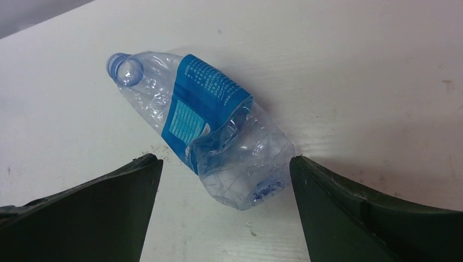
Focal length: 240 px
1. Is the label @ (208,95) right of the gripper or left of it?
left
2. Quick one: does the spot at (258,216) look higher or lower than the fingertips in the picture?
lower
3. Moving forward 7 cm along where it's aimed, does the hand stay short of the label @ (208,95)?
no
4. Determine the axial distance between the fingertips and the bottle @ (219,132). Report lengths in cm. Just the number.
3
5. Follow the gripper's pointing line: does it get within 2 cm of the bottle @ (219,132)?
yes
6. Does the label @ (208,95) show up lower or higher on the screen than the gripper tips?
higher
